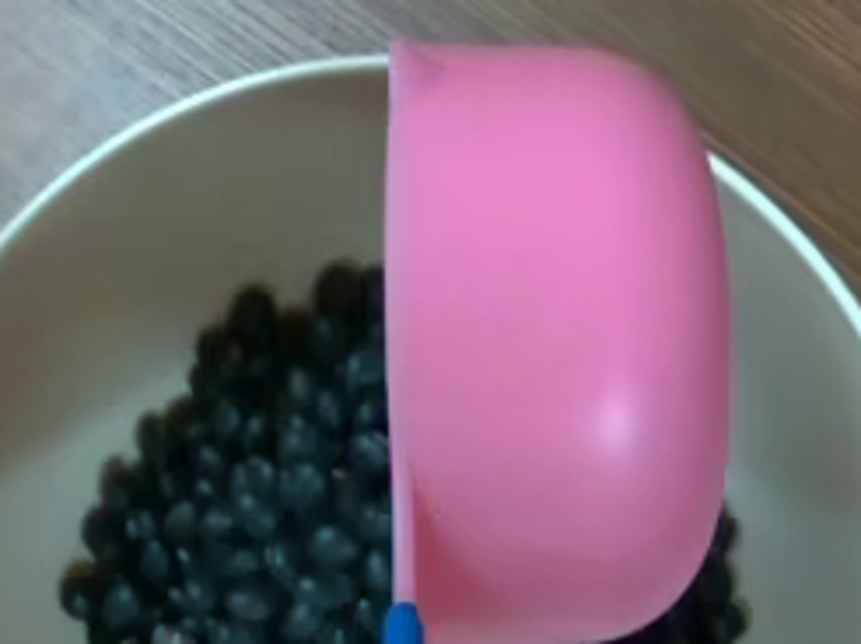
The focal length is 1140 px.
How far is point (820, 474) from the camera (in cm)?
19.3
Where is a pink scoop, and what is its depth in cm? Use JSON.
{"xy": [558, 302], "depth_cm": 10.5}
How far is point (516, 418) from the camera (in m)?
0.10
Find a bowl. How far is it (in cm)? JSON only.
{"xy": [222, 197], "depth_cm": 20.0}
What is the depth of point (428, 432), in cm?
10.5
